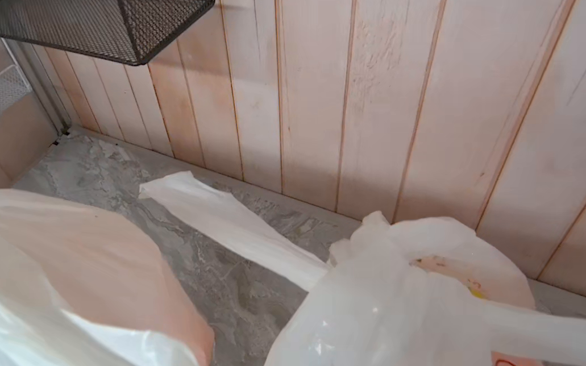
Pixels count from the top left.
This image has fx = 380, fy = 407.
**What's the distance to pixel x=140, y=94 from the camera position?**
563 mm

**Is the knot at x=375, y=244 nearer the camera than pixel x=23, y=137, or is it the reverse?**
The knot at x=375, y=244

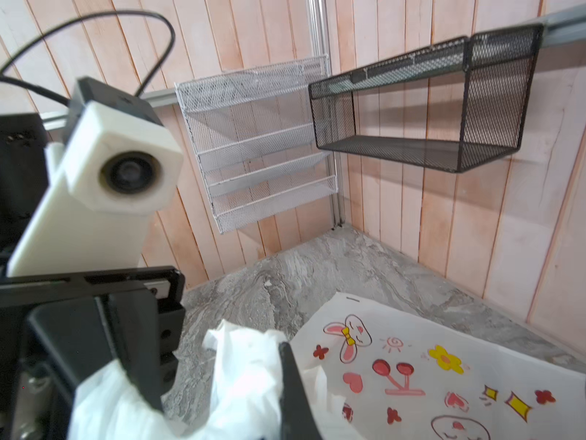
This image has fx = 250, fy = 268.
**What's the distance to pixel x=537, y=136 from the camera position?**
354 mm

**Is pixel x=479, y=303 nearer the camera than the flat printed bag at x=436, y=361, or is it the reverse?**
The flat printed bag at x=436, y=361

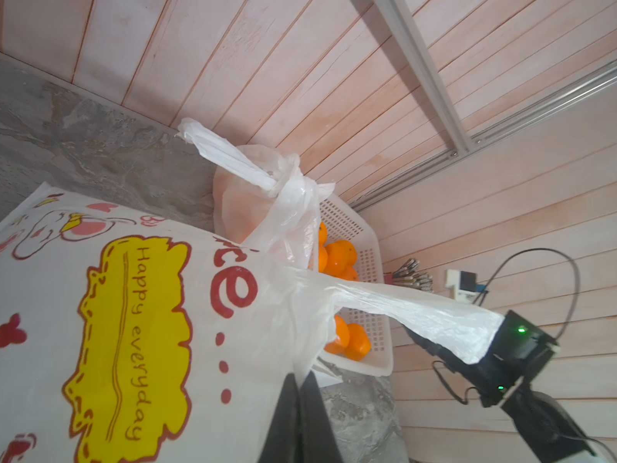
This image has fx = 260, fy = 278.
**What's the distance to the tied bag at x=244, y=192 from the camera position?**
393 mm

